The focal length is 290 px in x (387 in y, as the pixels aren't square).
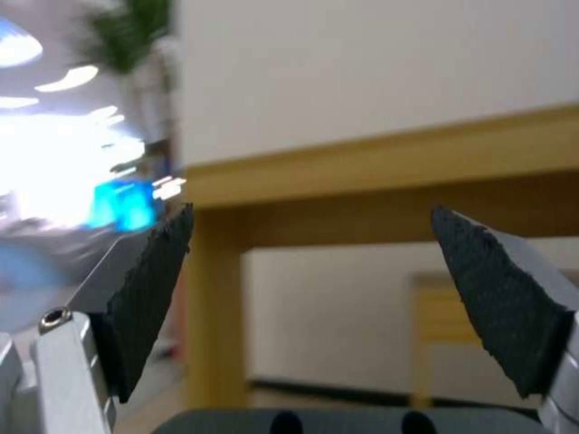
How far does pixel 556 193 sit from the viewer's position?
0.771 meters

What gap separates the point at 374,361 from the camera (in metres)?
1.315

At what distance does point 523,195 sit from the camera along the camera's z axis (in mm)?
796

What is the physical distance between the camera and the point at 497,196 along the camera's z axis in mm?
816
